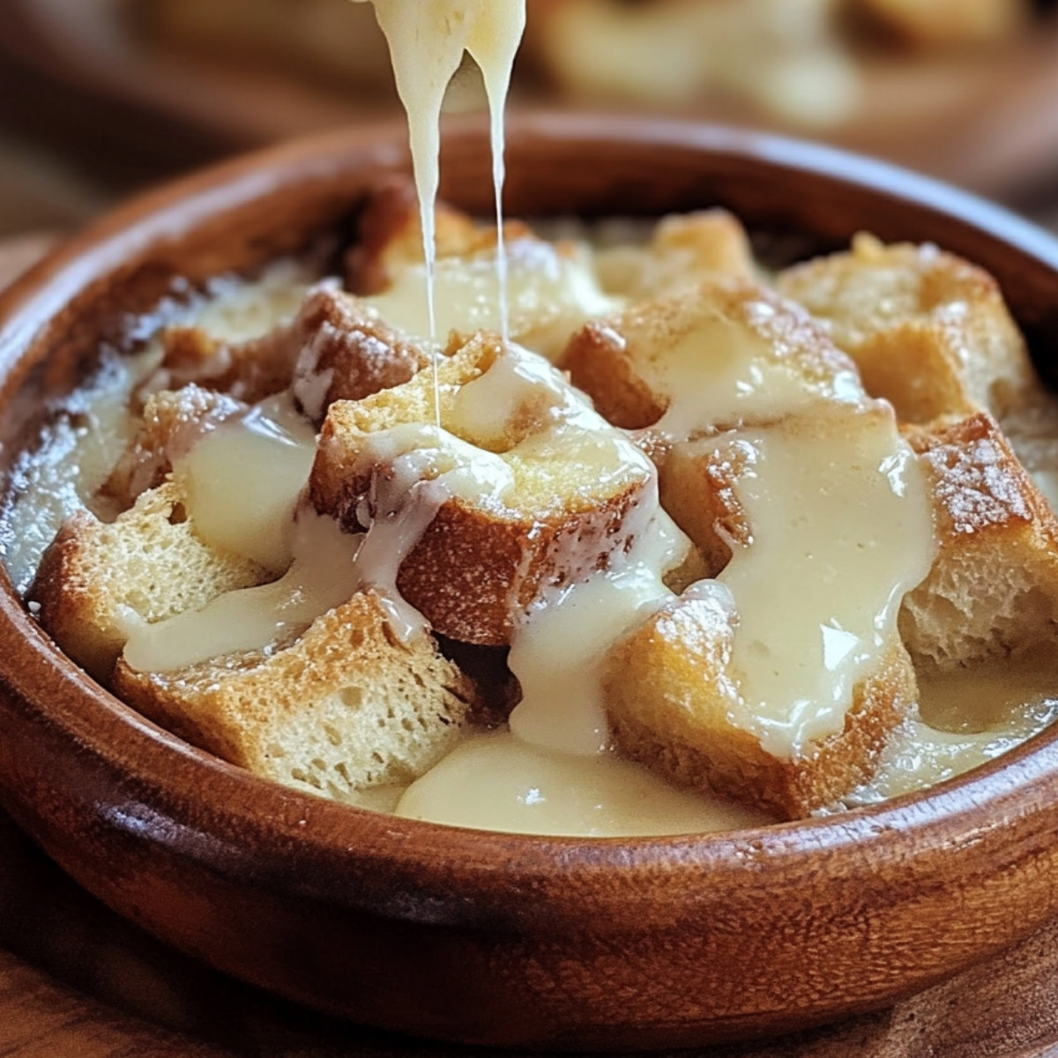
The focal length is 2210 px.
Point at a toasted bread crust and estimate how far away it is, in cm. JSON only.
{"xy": [317, 704], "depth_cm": 31.8}
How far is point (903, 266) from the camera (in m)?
0.418
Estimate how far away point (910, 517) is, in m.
0.337
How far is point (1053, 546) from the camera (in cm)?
33.6
